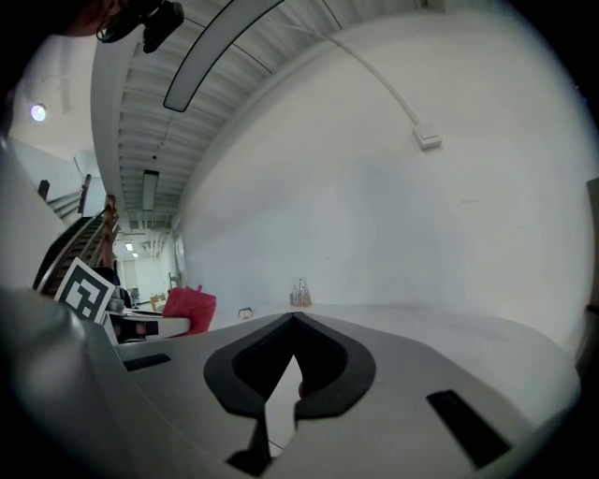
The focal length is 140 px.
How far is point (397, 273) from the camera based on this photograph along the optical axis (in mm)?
435

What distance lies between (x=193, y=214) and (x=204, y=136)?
103.5cm

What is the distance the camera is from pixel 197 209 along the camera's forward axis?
1565 millimetres

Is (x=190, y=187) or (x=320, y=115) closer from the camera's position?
(x=320, y=115)

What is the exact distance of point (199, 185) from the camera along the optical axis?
5.091ft

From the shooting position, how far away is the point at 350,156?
514 millimetres

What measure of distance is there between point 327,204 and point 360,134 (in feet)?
1.105

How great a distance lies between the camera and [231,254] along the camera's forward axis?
105.2 centimetres

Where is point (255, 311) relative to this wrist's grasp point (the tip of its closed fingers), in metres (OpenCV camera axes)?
(-0.216, 0.305, 0.565)

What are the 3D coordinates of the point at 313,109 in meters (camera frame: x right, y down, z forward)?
(0.079, -0.707, 0.595)

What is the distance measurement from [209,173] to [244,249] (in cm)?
113.4

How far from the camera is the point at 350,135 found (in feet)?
1.649

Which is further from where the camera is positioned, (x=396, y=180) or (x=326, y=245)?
(x=326, y=245)

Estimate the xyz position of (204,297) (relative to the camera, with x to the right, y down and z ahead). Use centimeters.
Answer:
(-15.7, 9.2, 20.3)

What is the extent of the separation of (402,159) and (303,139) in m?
0.483

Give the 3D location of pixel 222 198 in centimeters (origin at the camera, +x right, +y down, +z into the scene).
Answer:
(-67.3, -38.0, 113.8)

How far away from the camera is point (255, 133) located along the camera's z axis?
2.865 ft

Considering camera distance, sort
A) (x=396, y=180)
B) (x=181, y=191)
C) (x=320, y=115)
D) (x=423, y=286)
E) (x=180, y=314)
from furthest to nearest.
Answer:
(x=181, y=191), (x=320, y=115), (x=396, y=180), (x=423, y=286), (x=180, y=314)

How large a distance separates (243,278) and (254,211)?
0.476 meters

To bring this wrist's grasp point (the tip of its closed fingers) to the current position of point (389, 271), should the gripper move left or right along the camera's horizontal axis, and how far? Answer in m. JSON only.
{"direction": "right", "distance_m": 0.334}

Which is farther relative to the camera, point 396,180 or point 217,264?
point 217,264

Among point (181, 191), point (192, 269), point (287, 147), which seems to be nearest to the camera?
point (287, 147)

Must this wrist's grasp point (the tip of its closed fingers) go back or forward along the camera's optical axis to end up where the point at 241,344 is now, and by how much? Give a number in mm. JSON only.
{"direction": "back", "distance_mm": 43}

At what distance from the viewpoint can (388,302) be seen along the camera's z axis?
0.448 metres

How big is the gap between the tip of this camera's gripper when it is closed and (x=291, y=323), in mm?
12

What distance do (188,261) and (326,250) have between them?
2.321 metres

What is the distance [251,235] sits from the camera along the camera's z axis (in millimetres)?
894
